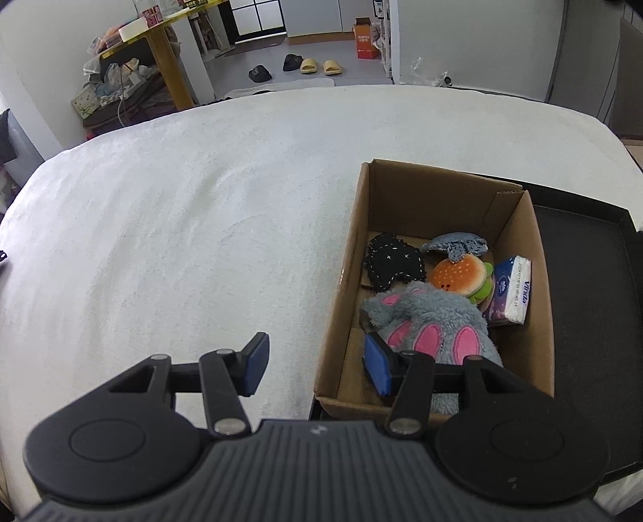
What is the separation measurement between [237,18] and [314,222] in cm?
308.5

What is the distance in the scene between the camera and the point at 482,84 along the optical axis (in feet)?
3.831

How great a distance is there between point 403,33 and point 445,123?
1.054 metres

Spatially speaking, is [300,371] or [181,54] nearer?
[300,371]

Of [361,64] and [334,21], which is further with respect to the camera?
[334,21]

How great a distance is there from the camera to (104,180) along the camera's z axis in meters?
0.514

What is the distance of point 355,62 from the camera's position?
5.349 feet

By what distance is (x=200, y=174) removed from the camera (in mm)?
448

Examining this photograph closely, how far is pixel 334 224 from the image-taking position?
347mm

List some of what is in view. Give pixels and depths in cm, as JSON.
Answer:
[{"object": "grey plush", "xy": [426, 321], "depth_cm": 18.5}]

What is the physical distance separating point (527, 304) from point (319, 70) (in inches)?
75.14

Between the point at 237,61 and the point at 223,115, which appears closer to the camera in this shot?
the point at 223,115

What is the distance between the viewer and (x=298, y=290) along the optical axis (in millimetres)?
304

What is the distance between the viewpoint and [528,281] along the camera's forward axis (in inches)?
7.17

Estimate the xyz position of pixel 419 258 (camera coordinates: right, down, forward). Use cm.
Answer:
(9.6, -0.9, 27.1)

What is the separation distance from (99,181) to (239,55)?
2.343m

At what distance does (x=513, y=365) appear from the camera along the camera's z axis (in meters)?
0.186

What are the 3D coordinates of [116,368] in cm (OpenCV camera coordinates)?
(-23.7, 11.8, 27.9)
